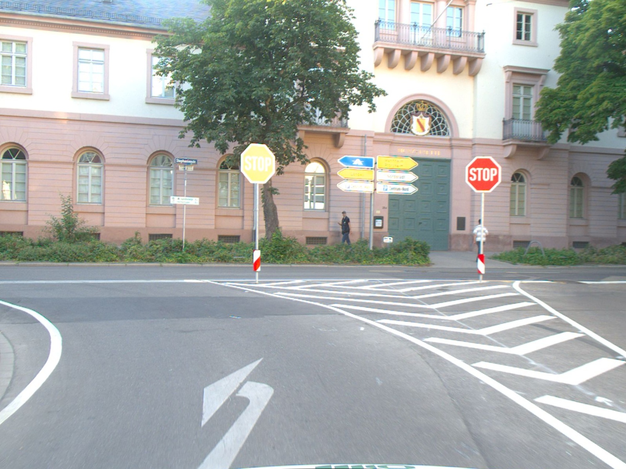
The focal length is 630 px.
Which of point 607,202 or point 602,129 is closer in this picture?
point 602,129

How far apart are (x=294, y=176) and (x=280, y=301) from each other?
18125 millimetres

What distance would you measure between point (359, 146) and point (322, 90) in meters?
7.28

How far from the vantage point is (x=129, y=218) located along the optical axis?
28344mm

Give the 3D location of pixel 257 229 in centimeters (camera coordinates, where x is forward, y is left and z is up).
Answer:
(2951, 258, 24)

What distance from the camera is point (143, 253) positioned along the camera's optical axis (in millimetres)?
23344

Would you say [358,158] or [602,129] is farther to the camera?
[602,129]

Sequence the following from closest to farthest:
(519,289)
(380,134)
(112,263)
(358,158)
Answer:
(519,289), (112,263), (358,158), (380,134)

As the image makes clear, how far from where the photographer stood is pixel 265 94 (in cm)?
2207

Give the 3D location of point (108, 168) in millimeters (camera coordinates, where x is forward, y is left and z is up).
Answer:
(28077, 9007, 2778)

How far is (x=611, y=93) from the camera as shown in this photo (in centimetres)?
2506

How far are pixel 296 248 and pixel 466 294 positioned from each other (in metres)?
11.2

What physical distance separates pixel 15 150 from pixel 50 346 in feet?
88.8

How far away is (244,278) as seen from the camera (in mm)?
16008

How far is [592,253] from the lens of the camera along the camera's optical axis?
29783mm

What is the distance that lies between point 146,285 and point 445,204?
69.7 ft

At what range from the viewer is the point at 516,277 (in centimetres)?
1854

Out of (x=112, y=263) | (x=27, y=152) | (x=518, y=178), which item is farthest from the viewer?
(x=518, y=178)

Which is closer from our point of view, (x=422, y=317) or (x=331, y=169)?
(x=422, y=317)

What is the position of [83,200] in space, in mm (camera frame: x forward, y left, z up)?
(28262, 10164, 1433)

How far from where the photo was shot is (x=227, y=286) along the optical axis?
14.2 m

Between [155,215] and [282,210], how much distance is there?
5.73 metres

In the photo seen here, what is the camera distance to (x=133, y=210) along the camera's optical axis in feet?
93.1
